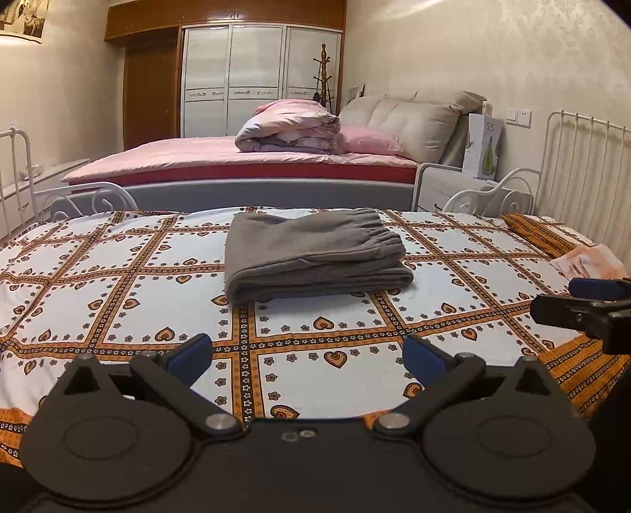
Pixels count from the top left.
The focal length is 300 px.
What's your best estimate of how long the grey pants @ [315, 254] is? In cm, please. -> 28.0 cm end to end.
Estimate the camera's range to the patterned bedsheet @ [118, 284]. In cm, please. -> Estimated at 40.4 cm.
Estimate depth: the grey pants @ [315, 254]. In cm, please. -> It's about 39.3 cm away.
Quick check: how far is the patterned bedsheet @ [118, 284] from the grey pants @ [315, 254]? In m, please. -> Roughly 0.321 m.
